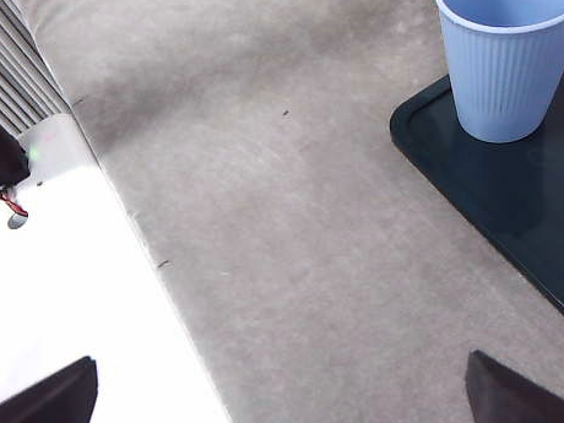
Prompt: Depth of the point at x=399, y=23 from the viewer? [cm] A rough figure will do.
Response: ~48 centimetres

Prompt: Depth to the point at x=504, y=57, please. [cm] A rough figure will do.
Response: ~31 centimetres

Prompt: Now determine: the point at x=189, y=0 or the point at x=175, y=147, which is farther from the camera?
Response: The point at x=189, y=0

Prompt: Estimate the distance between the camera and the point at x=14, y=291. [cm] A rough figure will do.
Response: ~43 centimetres

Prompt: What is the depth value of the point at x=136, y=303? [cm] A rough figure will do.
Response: ~39 centimetres

